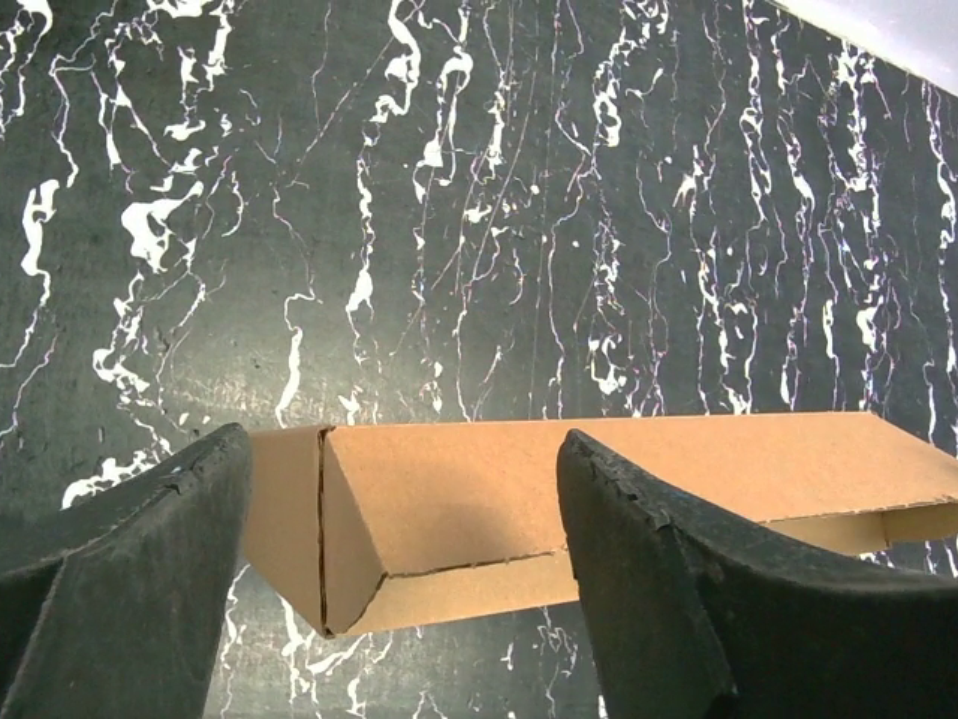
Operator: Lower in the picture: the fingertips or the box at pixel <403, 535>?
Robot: The box at pixel <403, 535>.
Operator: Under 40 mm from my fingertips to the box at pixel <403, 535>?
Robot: Yes.
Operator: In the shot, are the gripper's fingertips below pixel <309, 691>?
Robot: No.
